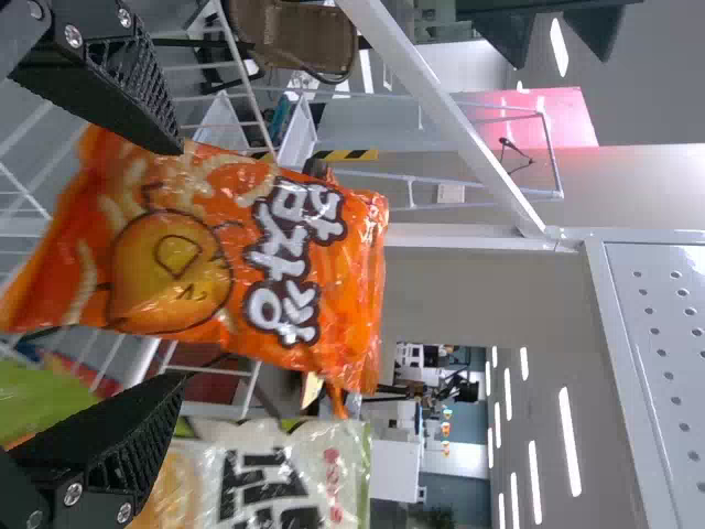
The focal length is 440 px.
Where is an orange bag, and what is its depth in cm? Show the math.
Location: (212, 245)
Edge pixels: (51, 228), (382, 285)
Size in pixels = sqrt((382 - 51)^2 + (285 - 228)^2) = 336 px
Actual size ≈ 22.3 cm
Depth = focal length * actual size / size in pixels = 440 * 22.3 / 336 = 29.2 cm
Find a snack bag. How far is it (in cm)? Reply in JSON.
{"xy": [266, 473], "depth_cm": 23.9}
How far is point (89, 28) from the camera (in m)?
0.102
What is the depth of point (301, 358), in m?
0.296
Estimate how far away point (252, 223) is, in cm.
28.7
